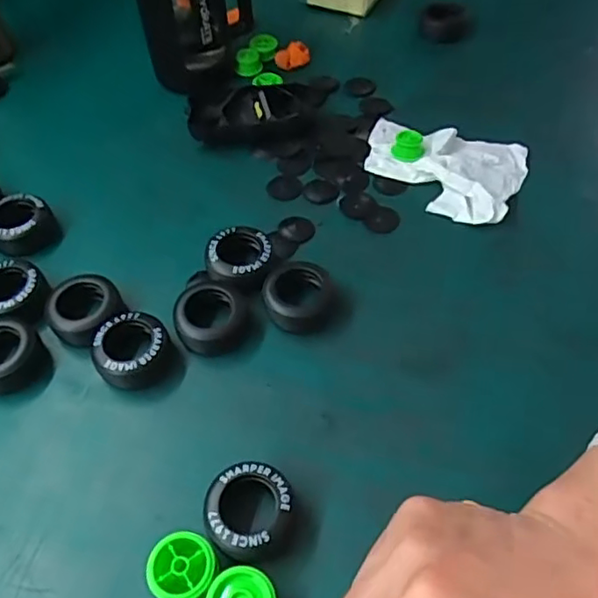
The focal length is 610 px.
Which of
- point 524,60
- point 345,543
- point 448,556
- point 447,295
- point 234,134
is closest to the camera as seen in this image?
point 448,556

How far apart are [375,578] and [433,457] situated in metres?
0.146

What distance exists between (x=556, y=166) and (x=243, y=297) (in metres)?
0.284

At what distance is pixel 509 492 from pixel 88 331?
0.912 feet

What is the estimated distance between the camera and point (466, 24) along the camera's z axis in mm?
576

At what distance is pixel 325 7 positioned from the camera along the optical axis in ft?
2.042

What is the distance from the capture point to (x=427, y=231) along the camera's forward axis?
0.463 metres

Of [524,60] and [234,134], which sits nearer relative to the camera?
[234,134]

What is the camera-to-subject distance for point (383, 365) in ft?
1.315

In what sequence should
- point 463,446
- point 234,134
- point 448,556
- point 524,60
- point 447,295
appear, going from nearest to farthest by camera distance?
1. point 448,556
2. point 463,446
3. point 447,295
4. point 234,134
5. point 524,60

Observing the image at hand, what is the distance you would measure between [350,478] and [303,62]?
397 mm

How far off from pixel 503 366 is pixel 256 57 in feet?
1.206

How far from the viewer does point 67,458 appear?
1.182 feet

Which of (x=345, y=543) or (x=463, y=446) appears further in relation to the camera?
(x=463, y=446)

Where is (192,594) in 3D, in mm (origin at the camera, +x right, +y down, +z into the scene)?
(-53, 146, 301)

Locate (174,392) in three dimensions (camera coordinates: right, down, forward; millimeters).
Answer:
(-80, 60, 391)

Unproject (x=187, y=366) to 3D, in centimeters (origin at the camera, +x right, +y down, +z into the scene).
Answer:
(-7.4, 4.5, 40.5)

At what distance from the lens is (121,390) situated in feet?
1.285

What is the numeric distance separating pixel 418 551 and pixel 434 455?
0.494 ft

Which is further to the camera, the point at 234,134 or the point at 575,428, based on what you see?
the point at 234,134

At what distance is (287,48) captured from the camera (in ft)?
1.878

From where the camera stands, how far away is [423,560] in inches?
8.32

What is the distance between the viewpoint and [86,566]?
32.8 cm
